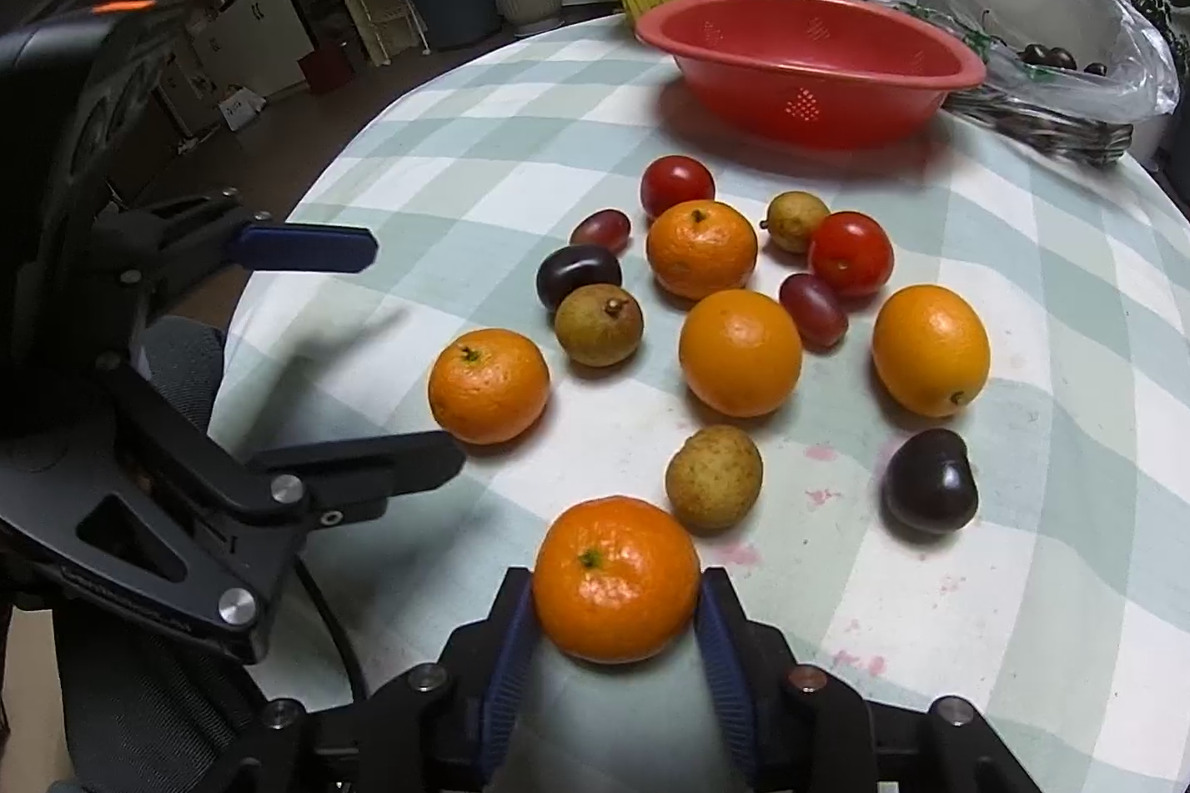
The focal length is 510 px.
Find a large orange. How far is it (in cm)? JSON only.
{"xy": [615, 568], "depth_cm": 10.8}
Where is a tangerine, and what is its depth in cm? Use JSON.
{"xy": [489, 380], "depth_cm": 14.3}
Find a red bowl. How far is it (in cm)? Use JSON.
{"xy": [828, 71], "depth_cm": 15.0}
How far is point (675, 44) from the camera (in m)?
0.18
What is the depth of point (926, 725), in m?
0.07
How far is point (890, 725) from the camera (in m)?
0.07
